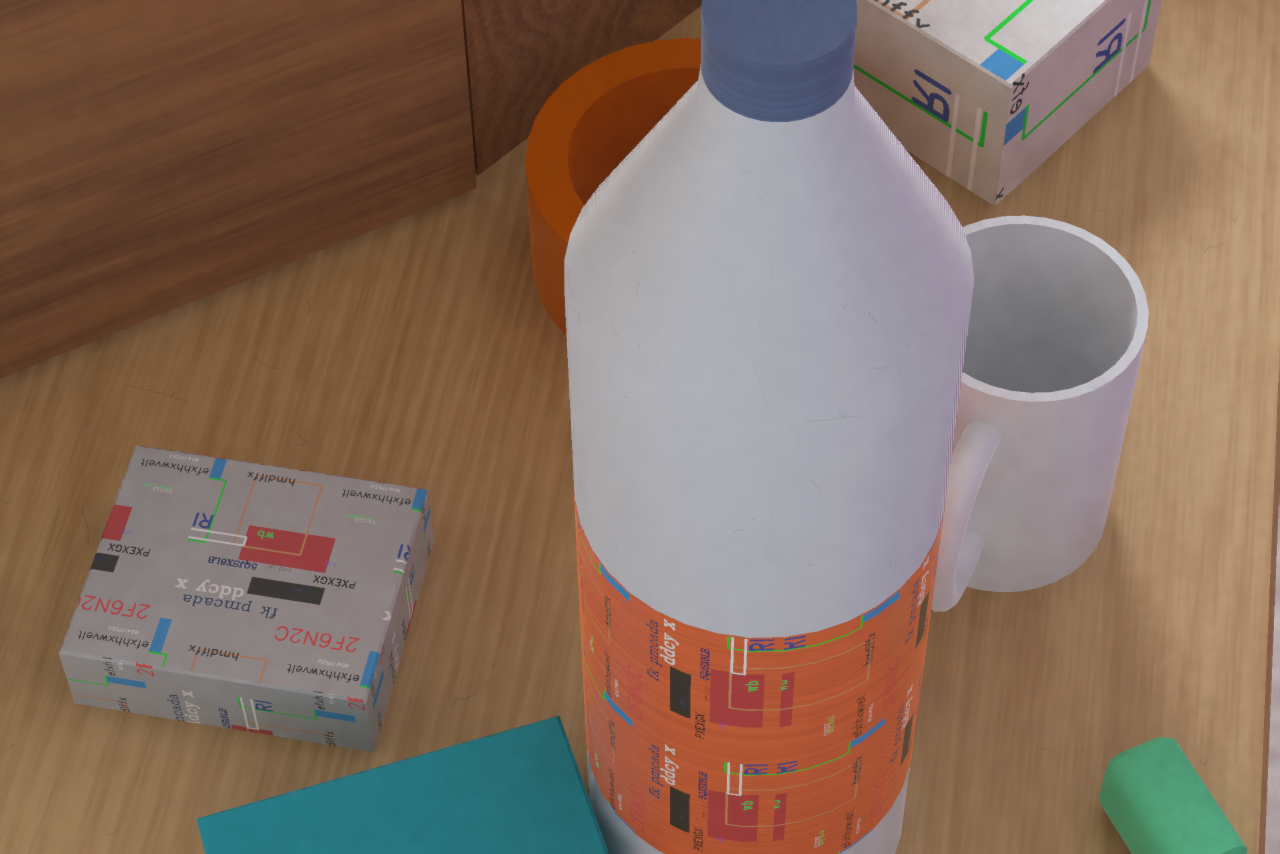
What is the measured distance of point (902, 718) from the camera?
2.333 ft

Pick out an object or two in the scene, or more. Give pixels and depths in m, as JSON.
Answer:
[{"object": "bottle", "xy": [761, 450], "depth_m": 0.586}, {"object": "box", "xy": [250, 598], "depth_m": 0.803}]

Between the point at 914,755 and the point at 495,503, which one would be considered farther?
the point at 495,503

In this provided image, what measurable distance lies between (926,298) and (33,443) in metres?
0.378

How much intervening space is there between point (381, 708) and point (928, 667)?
15.8 cm

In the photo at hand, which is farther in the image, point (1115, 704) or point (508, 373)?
point (508, 373)

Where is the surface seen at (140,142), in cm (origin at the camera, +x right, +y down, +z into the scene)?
(-14.8, -8.4, 83.8)

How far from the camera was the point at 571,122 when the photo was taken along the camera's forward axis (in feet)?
2.902

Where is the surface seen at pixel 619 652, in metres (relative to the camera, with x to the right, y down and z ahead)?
(-0.005, 0.054, 0.678)

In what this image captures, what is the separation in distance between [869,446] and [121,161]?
32.9 centimetres

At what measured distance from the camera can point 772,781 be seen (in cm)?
69.7

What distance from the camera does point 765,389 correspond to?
577mm

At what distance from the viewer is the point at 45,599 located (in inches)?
32.97

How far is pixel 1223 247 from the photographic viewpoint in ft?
2.999

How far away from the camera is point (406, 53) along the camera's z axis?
86.5 centimetres

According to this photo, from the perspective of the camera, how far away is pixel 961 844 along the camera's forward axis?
0.786 metres

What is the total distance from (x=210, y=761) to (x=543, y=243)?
7.50 inches

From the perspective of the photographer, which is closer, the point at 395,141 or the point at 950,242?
the point at 950,242
